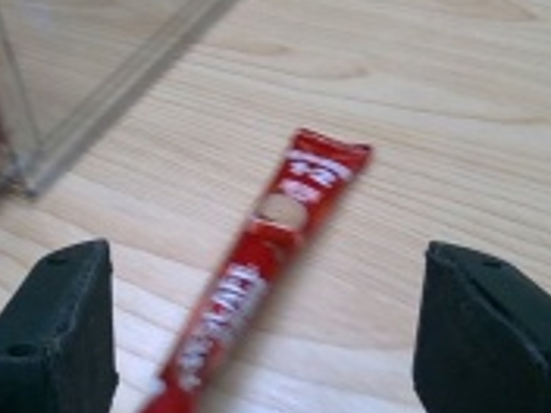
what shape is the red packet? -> long and narrow, like a stick
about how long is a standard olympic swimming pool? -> an olympic pool is 50 metres long.
If you measured straight from the stick at (233, 308) to pixel (396, 261) with a ruler, what would you get? -> ~57 mm
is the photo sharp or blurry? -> it's pretty blurry
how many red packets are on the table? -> just one
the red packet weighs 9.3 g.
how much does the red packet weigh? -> the red packet weighs 9.3 g.
